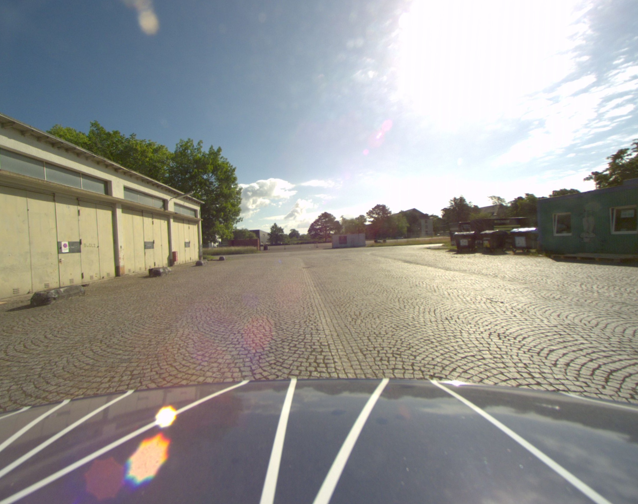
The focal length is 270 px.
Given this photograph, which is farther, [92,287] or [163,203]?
[163,203]

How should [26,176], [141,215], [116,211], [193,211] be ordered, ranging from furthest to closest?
1. [193,211]
2. [141,215]
3. [116,211]
4. [26,176]

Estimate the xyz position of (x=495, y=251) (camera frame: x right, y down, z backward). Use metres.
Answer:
(11.79, -0.07, -19.67)

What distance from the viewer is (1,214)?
7.50 m

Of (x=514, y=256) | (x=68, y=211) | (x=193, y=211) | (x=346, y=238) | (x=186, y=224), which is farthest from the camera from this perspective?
(x=346, y=238)

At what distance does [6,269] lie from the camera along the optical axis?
7.62 meters

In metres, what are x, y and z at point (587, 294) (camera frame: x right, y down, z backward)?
(6.48, 1.03, -7.34)

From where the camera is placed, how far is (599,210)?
13.4 meters

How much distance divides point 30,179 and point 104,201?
334 centimetres

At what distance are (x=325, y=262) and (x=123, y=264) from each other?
39.4 ft

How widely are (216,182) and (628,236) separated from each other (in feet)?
95.1

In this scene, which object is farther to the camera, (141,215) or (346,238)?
(346,238)

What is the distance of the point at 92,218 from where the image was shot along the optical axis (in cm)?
1124

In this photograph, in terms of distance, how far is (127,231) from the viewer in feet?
45.2

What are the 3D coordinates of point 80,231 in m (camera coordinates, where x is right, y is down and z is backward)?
(-10.14, -0.86, -10.57)

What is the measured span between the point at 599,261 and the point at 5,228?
2117 centimetres

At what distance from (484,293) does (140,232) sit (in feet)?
54.7

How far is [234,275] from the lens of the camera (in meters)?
13.4

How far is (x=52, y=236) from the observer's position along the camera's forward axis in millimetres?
9261

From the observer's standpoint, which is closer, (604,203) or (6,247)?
(6,247)

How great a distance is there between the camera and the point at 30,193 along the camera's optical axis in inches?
334

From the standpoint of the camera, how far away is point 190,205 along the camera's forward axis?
22225mm

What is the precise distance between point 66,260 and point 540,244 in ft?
74.7
